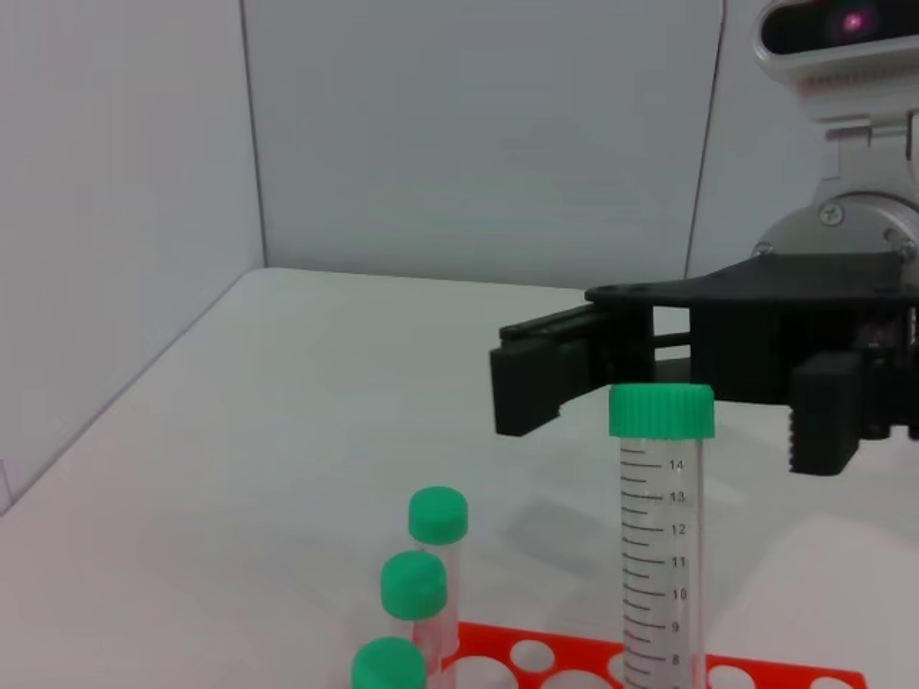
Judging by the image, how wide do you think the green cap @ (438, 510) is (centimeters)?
about 2.0 centimeters

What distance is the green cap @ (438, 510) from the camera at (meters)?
about 0.302 meters

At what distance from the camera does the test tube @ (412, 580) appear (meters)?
about 0.269 meters

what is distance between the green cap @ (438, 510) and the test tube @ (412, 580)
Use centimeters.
about 3.7 centimeters

